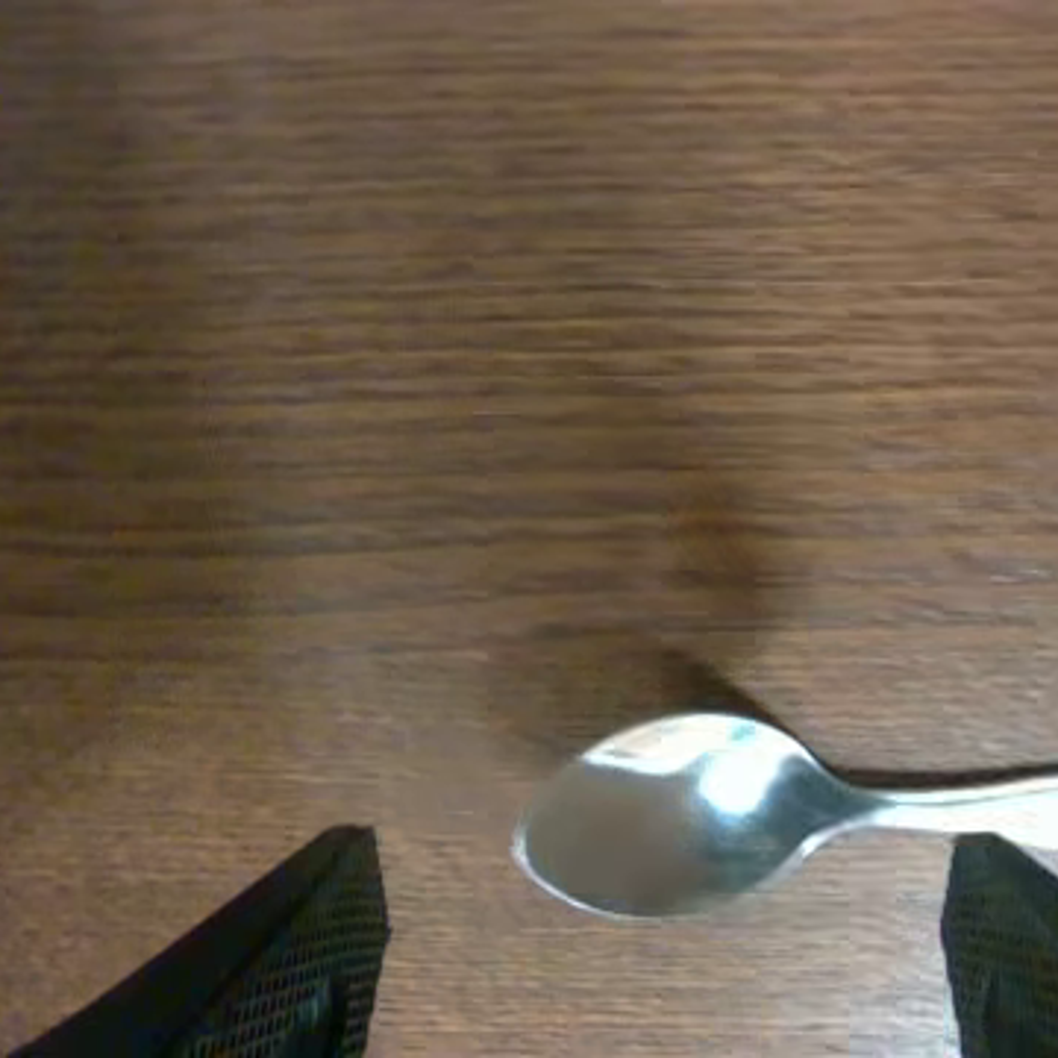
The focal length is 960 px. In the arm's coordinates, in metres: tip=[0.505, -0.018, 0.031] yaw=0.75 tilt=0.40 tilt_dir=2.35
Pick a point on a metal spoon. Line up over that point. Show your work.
Metal spoon: at (900, 809)
Spot straight below the gripper: (656, 771)
Offset right in the image: about 0.033 m
Offset up in the image: about -0.005 m
Image right, in the arm's axes = (cos(yaw), sin(yaw)) = (cos(0.75), sin(0.75)) = (0.732, 0.682)
Image up, in the arm's axes = (-sin(yaw), cos(yaw)) = (-0.682, 0.732)
Move = offset right * image right + offset up * image up = 0.033 * (0.732, 0.682) + (-0.005) * (-0.682, 0.732) = (0.028, 0.019) m
Goal = tip + move = (0.505, -0.018) + (0.028, 0.019) = (0.533, 0.001) m
Length of the move = sqrt(0.028^2 + 0.019^2) = 0.034 m
Lined up before the move (within 0.02 m)? 0.034 >= 0.02, so no
